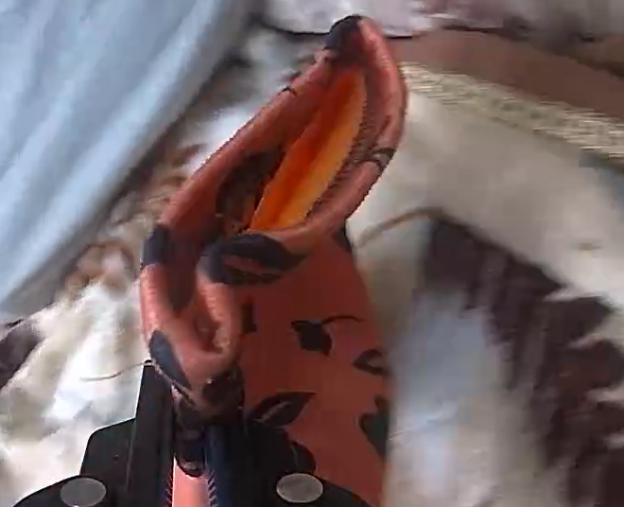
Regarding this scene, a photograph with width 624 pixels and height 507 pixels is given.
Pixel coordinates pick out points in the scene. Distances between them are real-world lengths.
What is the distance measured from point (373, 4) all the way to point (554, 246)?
16.8 cm

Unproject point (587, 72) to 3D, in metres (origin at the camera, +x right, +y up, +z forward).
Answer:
(0.112, 0.067, 0.204)

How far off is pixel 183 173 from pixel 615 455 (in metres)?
0.28

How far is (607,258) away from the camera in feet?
0.58

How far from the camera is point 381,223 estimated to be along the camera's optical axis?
252mm

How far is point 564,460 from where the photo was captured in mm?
157

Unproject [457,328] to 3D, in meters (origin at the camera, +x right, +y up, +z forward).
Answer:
(0.053, -0.027, 0.207)

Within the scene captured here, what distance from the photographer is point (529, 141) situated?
0.21 metres

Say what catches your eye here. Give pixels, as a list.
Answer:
- sleeve (266, 297)

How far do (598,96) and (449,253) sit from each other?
0.278ft

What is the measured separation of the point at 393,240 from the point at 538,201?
0.214 feet

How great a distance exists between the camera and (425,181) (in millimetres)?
244

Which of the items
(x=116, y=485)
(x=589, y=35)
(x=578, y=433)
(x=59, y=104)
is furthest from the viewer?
(x=59, y=104)

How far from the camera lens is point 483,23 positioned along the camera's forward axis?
24.8 centimetres

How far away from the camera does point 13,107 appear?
0.976ft

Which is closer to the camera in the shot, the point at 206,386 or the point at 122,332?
the point at 206,386

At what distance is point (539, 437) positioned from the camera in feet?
0.54

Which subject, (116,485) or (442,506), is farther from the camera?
(442,506)
